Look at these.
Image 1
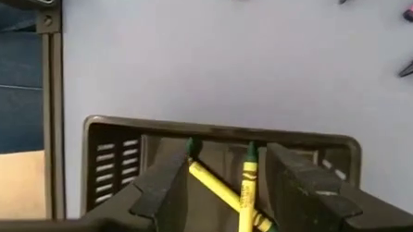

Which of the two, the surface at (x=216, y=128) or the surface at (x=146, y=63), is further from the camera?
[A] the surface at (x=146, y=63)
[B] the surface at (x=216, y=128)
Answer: A
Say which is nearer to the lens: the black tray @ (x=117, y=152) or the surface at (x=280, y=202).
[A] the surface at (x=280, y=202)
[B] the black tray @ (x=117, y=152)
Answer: A
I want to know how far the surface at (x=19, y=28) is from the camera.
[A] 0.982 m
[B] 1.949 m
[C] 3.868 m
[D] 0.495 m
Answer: D
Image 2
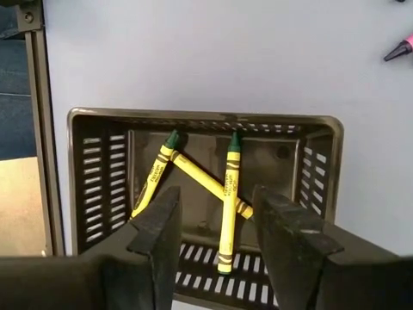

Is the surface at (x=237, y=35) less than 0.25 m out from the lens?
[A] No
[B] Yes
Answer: B
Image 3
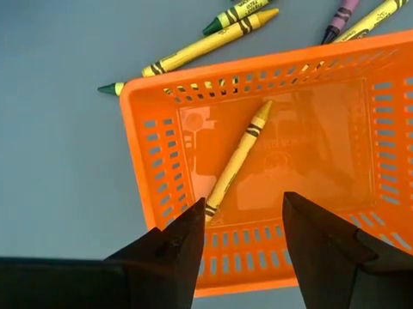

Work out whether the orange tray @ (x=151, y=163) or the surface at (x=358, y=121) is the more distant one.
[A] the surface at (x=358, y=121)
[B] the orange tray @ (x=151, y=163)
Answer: A
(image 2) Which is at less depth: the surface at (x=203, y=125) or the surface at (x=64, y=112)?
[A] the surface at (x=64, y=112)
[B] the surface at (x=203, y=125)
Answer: B
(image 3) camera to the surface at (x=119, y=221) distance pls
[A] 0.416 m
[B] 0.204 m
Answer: B
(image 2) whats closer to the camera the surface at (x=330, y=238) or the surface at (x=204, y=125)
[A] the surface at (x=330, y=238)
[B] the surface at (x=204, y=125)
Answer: A
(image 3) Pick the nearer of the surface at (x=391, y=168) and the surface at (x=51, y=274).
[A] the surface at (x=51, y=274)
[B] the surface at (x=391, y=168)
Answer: A
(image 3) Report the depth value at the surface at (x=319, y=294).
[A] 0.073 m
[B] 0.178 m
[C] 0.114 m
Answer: A
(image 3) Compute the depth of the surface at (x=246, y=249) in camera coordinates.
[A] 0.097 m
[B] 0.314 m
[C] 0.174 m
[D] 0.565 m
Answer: C
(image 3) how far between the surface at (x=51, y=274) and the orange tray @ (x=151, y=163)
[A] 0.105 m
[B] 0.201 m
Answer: A
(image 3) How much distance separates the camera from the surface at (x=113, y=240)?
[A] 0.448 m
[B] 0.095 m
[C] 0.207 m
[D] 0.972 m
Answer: C
